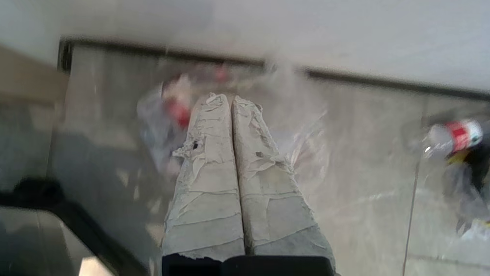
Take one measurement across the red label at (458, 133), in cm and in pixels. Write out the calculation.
Real size ≈ 6.0 cm
Opposite edges: (455, 121), (463, 149)
Size in the image = sqrt((463 - 455)^2 + (149 - 121)^2) = 29 px
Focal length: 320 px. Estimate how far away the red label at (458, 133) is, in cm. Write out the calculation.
Depth = focal length * real size / size in the image = 320 * 6.0 / 29 = 66.2 cm
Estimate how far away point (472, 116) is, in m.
0.705
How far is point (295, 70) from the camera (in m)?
0.714
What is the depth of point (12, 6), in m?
0.503
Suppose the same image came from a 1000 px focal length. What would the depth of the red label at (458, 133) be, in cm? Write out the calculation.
Depth = focal length * real size / size in the image = 1000 * 6.0 / 29 = 206.9 cm
